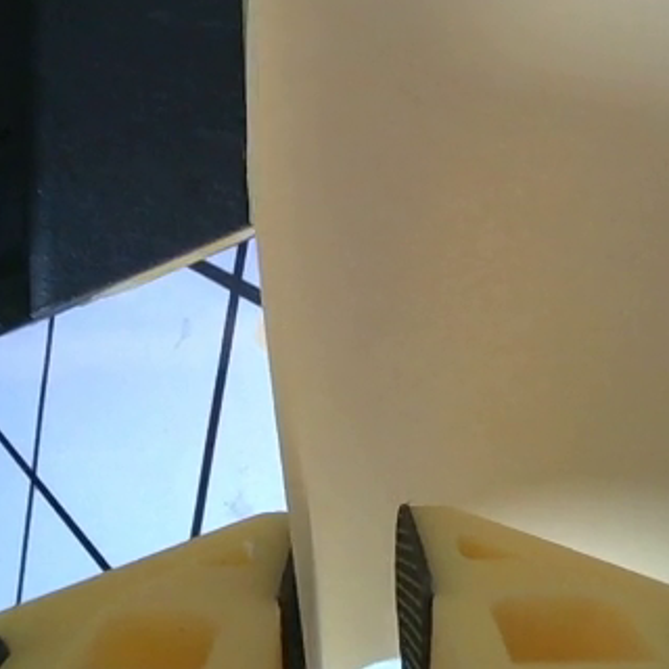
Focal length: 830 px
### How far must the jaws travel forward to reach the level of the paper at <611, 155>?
4.5 centimeters.

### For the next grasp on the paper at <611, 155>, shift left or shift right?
Right.

